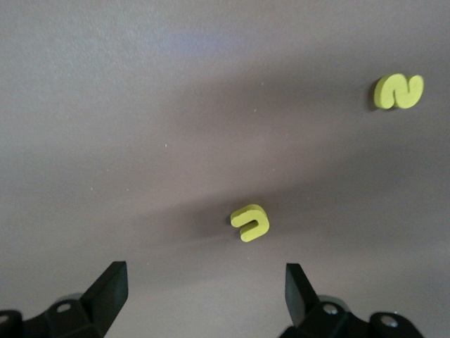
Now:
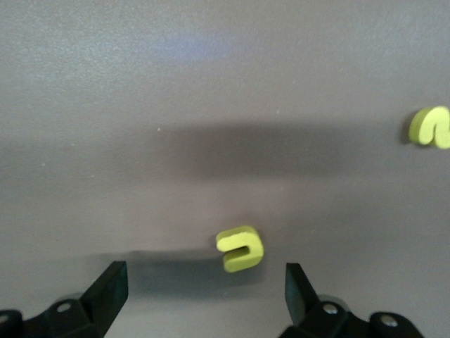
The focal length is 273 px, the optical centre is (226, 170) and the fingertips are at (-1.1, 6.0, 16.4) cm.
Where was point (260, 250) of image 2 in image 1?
[266, 221]
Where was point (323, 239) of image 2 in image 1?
[318, 203]
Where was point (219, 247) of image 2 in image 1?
[233, 224]
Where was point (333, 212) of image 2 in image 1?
[322, 179]
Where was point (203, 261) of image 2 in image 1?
[223, 237]
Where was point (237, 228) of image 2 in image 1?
[244, 208]
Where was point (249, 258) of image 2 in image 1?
[259, 229]
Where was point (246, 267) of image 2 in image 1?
[258, 236]
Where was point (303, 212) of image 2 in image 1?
[296, 184]
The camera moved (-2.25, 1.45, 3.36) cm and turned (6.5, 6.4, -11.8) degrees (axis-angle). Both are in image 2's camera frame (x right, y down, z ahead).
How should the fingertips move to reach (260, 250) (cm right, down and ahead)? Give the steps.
Same point in image 1: (266, 221)
Lens distortion: small
Without the rotation = (266, 221) rotated by (-6.5, -6.4, 11.8) degrees = (221, 257)
Shift in x = 221 - 260 = -39 px
Pixels from centre = 221 - 226 = -5 px
Depth = (focal length * move right - pixels from centre * move ahead) / shift = (273 * (-2.25) - (-5) * 3.36) / (-39) = (-614.25 - (-16.8)) / (-39) = -597.45 / (-39) = 15.3 cm
Right of the camera = (x - centre x) * depth / focal length = (260 - 226) * 15.3 / 273 = 1.9 cm
Down from the camera = (y - centre y) * depth / focal length = (250 - 170) * 15.3 / 273 = 4.5 cm
From the fingertips = (right, down, depth) - fingertips = (1.9, 4.5, 15.3) - (-1.1, 6.0, 16.4) = (3.0, -1.5, -1.1) cm
Between the fingers? maybe
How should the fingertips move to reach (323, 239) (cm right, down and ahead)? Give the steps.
Same point in image 1: (318, 203)
Lens distortion: small
Without the rotation = (318, 203) rotated by (-6.5, -6.4, 11.8) degrees = (275, 248)
Shift in x = 275 - 323 = -48 px
Pixels from centre = 275 - 226 = 49 px
Depth = (focal length * move right - pixels from centre * move ahead) / shift = (273 * (-2.25) - 49 * 3.36) / (-48) = (-614.25 - 164.64) / (-48) = -778.89 / (-48) = 16.2 cm
Right of the camera = (x - centre x) * depth / focal length = (323 - 226) * 16.2 / 273 = 5.8 cm
Down from the camera = (y - centre y) * depth / focal length = (239 - 170) * 16.2 / 273 = 4.1 cm
From the fingertips = (right, down, depth) - fingertips = (5.8, 4.1, 16.2) - (-1.1, 6.0, 16.4) = (6.9, -1.9, -0.2) cm
Between the fingers? no
